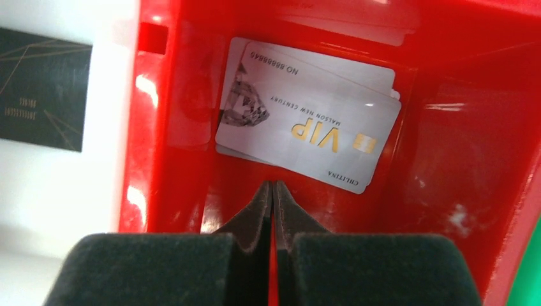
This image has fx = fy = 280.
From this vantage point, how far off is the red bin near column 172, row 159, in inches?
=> 3.9
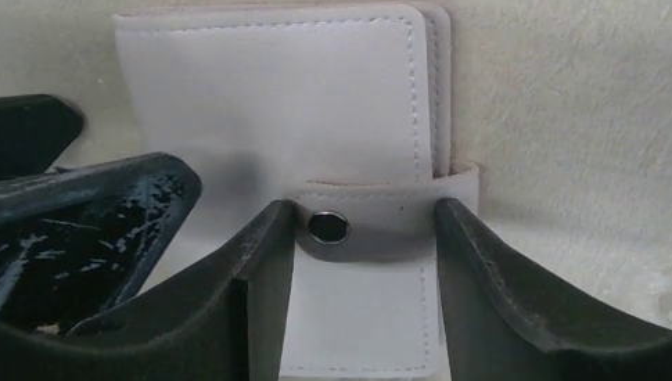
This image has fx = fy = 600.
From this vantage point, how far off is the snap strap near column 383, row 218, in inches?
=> 6.1
